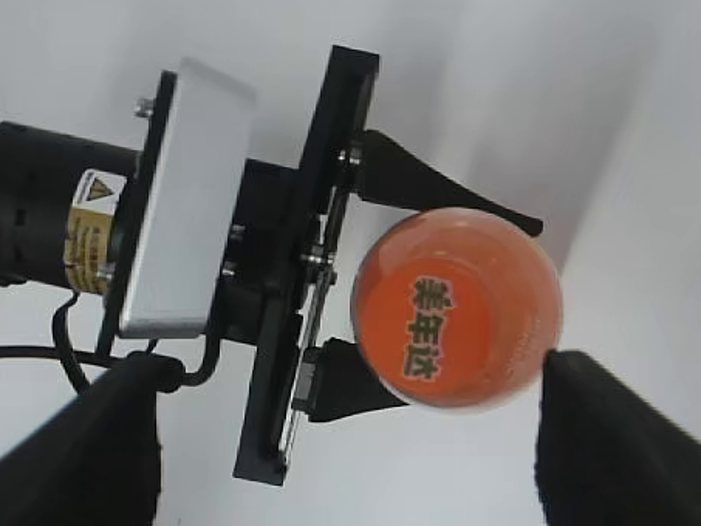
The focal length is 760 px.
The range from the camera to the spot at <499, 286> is 18.0 cm.
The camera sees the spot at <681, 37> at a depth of 37.5 cm.
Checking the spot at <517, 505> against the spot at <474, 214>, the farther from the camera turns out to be the spot at <517, 505>.
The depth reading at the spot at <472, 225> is 21.2 cm.
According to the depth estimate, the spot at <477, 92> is 40.2 cm from the camera.
